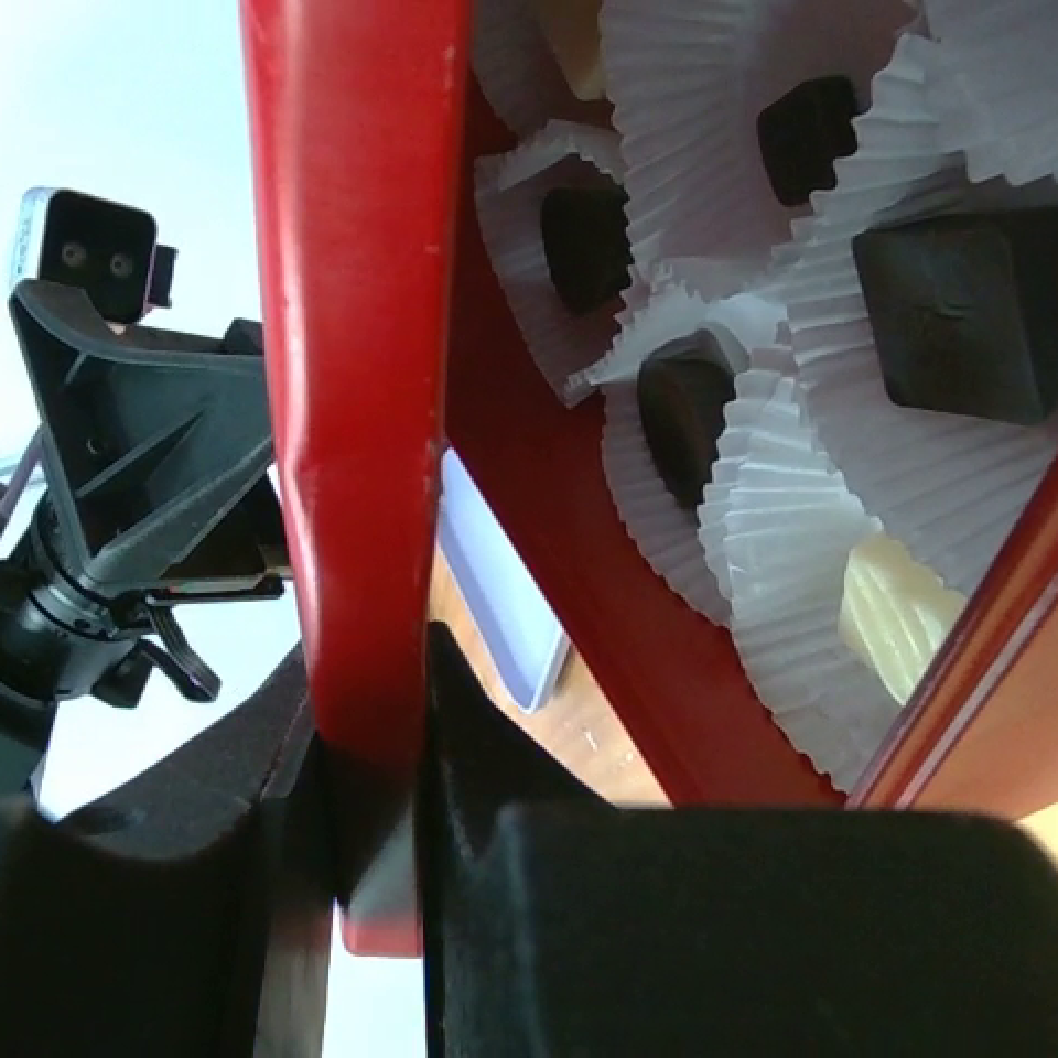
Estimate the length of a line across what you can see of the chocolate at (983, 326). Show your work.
Real span ≈ 3.0 cm
Endpoints: (969, 212), (996, 420)
Apparent span = √((996 − 969)² + (420 − 212)²) = 210 px
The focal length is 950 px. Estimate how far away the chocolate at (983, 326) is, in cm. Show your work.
Depth = focal length × real span / apparent span = 950 × 3.0 / 210 = 13.6 cm
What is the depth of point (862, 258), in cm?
15.0
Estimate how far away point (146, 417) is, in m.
0.27
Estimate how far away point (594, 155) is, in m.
0.20
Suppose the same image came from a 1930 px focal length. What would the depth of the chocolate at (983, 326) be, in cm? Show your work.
Depth = focal length × real span / apparent span = 1930 × 3.0 / 210 = 27.6 cm
